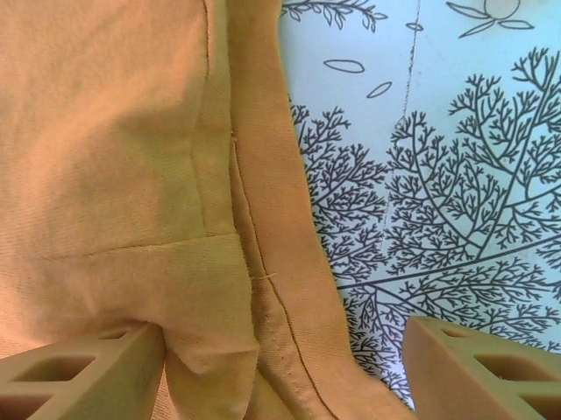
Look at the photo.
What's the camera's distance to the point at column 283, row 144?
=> 3.3 in
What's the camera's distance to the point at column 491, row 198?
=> 3.2 in
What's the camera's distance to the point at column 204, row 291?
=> 3.2 in
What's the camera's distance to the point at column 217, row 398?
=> 3.7 in
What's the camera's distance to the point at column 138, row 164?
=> 2.9 in
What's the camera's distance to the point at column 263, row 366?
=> 3.9 in
